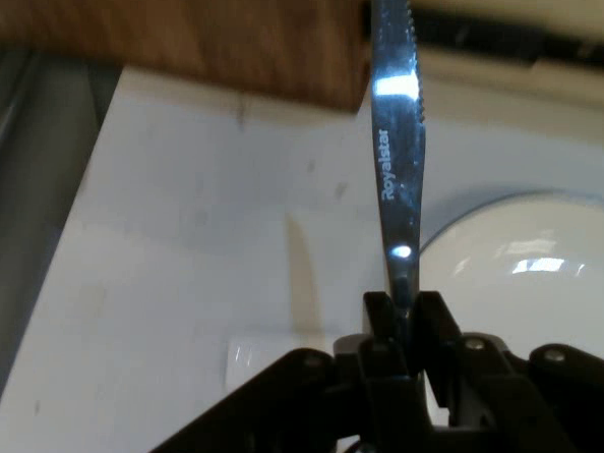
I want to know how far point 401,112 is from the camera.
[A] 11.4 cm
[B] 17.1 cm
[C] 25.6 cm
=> B
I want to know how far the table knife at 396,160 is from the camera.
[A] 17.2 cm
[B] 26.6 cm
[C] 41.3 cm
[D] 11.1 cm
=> A
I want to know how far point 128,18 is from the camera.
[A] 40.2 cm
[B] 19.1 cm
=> A
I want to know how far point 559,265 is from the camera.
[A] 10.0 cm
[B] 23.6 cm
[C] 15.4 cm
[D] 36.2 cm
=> D
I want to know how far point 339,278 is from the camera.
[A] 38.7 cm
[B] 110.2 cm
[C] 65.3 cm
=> A
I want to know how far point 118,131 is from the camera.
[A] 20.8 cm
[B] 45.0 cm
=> B
